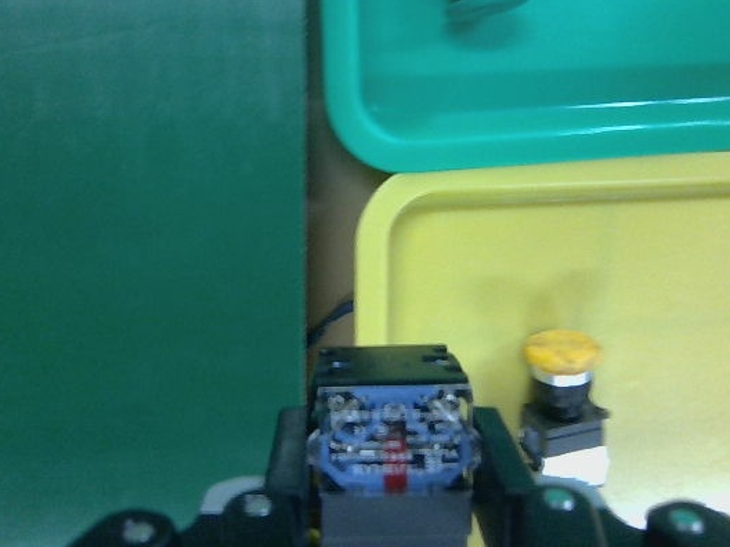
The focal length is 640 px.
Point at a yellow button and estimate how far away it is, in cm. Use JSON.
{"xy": [557, 350], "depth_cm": 33.1}
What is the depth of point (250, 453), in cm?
25.5
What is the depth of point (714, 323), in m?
0.36
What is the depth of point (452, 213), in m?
0.32
